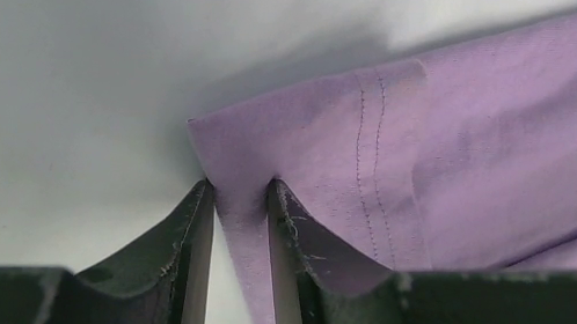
- the cloth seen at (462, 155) left/right from fingers: right: 87 mm
- fingers to the cloth forward along the gripper's axis: 21 mm
